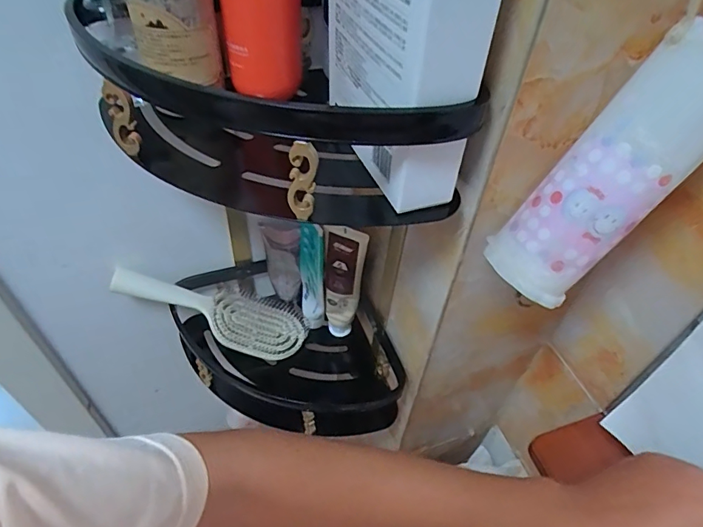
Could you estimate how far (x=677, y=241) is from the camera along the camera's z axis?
0.337m

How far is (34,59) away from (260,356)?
1.185 feet

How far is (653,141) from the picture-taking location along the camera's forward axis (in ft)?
0.784

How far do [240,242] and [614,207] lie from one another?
48.5 centimetres

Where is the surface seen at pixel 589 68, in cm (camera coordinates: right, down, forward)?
(12.9, -10.5, 25.1)

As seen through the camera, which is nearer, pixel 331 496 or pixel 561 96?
pixel 561 96

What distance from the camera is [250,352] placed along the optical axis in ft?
1.740

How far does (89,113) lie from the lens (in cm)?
32.1

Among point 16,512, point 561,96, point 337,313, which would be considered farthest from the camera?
point 337,313

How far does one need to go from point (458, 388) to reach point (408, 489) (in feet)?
0.757

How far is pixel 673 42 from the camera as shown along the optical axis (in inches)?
9.13

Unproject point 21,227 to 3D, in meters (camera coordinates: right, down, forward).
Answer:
(-0.334, -0.037, 0.469)

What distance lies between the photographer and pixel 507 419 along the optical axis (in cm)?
62.8

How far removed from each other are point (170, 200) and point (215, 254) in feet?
0.371

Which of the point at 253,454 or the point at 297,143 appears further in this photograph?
the point at 253,454

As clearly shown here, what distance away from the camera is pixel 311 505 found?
29.3cm

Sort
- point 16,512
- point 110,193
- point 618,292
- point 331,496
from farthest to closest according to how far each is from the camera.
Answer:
point 110,193 > point 618,292 > point 331,496 > point 16,512

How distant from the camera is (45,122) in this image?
0.338 m

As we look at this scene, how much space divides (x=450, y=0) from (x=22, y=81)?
0.860 feet

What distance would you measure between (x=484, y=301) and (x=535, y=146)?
0.492 ft

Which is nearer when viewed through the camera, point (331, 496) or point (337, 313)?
point (331, 496)

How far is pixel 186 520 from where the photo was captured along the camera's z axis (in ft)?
0.900

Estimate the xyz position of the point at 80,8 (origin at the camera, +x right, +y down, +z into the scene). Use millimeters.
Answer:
(-183, -172, 313)
